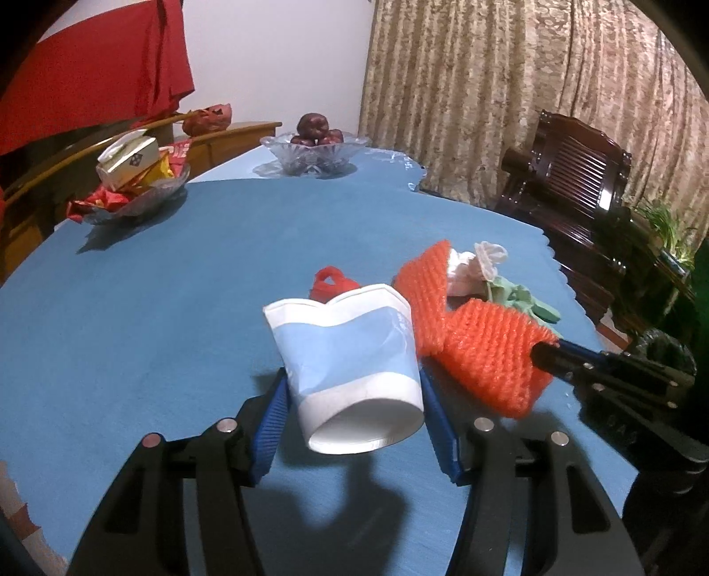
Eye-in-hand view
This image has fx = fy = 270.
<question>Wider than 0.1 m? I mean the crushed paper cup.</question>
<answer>No.</answer>
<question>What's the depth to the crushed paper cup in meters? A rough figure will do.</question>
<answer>0.11 m.</answer>
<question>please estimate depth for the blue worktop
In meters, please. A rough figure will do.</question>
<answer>0.26 m.</answer>
